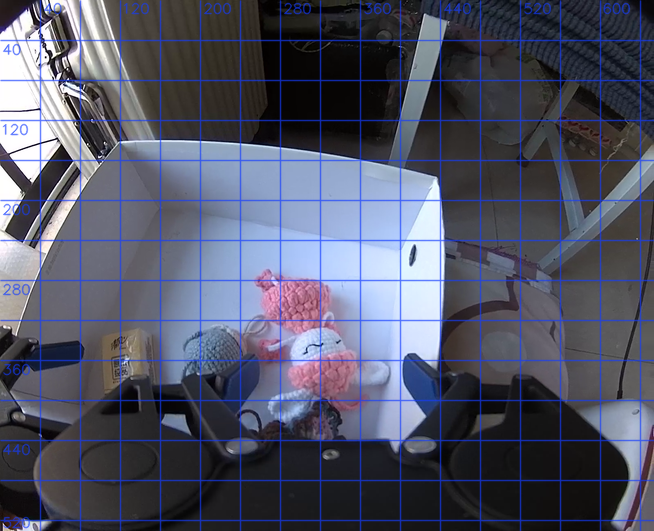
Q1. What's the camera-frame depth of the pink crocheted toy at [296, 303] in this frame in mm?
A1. 242 mm.

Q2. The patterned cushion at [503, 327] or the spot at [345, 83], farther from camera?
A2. The spot at [345, 83] lies farther out.

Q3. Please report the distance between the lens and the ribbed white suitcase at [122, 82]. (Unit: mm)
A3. That's 201 mm.

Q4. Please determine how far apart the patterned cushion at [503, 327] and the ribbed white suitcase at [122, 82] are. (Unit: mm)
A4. My estimate is 478 mm.

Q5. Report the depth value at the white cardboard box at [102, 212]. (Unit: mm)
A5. Estimated at 232 mm.

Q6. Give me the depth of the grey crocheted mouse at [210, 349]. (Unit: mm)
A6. It's roughly 214 mm from the lens.

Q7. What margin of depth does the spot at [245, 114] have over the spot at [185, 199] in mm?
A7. 179 mm more distance.

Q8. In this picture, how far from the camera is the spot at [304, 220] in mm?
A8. Roughly 301 mm.

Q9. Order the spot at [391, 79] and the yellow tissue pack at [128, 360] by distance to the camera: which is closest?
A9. The yellow tissue pack at [128, 360], by the look of it.

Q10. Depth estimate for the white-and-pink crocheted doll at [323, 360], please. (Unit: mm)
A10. I'd say 218 mm.

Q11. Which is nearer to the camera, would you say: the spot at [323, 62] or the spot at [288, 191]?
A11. It's the spot at [288, 191].

